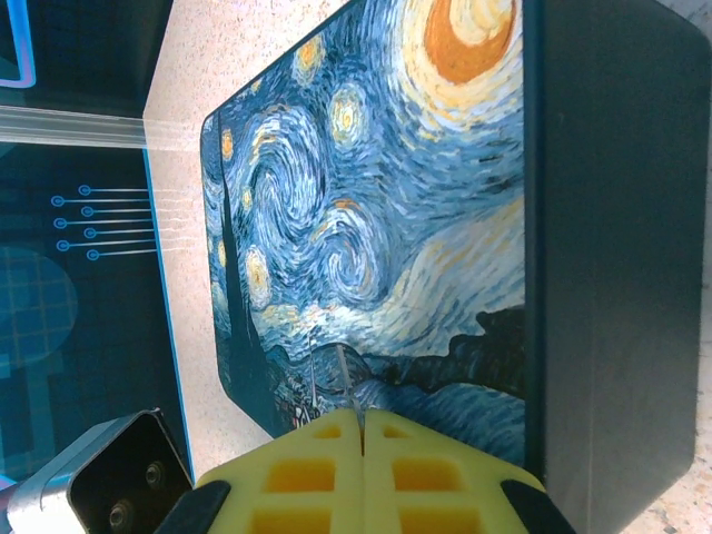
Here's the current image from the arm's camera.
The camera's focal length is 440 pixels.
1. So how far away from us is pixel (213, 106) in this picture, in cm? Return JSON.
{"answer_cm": 41.2}
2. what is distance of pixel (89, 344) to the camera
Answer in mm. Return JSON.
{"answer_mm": 679}
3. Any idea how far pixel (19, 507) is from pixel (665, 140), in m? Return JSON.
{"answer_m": 0.201}
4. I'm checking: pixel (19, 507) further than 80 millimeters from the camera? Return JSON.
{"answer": true}
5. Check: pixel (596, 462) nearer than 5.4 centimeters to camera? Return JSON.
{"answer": false}
